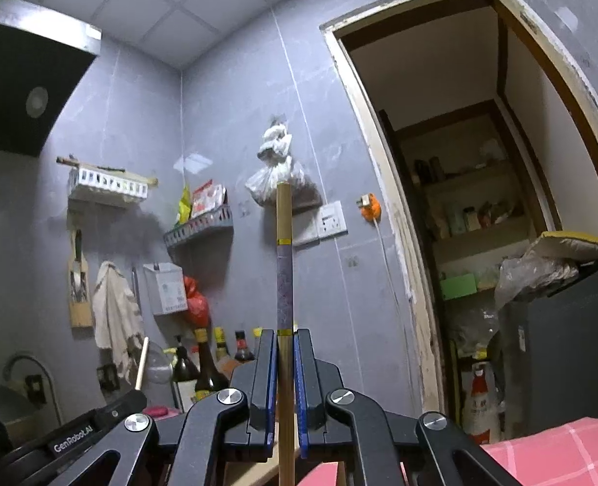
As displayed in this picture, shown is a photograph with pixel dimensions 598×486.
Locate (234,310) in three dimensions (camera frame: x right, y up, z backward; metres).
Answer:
(-0.212, -0.224, -0.960)

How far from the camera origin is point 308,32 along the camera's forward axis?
94.2 cm

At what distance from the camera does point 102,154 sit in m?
0.85

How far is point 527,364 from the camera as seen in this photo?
0.80 metres

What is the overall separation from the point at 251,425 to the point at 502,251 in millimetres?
2078

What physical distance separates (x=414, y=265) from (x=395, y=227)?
108mm

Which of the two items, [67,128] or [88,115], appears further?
[88,115]

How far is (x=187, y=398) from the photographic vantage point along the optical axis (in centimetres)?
74.0

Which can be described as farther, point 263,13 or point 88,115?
point 263,13

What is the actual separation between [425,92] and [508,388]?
73.43 inches

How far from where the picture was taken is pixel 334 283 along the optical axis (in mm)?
802

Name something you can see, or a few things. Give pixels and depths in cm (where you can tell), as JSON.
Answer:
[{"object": "thicker chopstick", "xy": [284, 266]}, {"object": "doorway", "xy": [478, 227], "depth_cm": 172.0}, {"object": "pink tablecloth", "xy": [576, 471]}]

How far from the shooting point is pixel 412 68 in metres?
1.53

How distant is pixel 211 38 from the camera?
118.1 cm

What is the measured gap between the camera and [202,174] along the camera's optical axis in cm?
111.1

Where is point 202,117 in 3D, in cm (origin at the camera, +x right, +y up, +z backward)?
(-40.4, 54.8, -116.7)

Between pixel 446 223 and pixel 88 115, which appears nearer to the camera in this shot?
pixel 88 115

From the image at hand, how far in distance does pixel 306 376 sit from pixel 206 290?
3.308 feet
